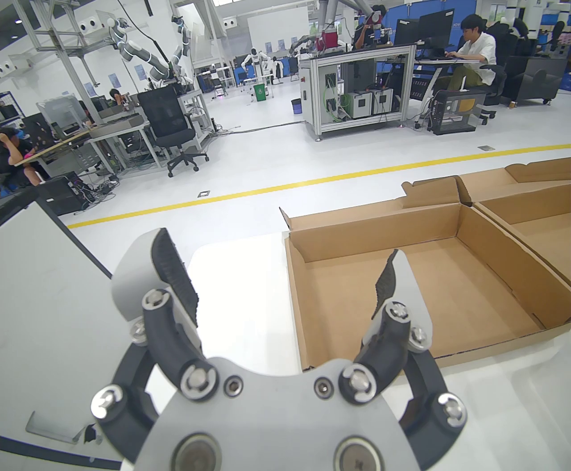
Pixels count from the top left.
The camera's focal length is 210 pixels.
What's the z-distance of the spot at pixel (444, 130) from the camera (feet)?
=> approx. 8.1 ft
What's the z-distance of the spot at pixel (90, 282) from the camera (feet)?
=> approx. 1.5 ft
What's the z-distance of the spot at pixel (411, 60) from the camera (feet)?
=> approx. 7.8 ft
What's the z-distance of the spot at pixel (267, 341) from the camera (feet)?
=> approx. 1.0 ft
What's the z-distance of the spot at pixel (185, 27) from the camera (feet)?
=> approx. 10.6 ft
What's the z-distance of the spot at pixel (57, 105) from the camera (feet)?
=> approx. 8.7 ft
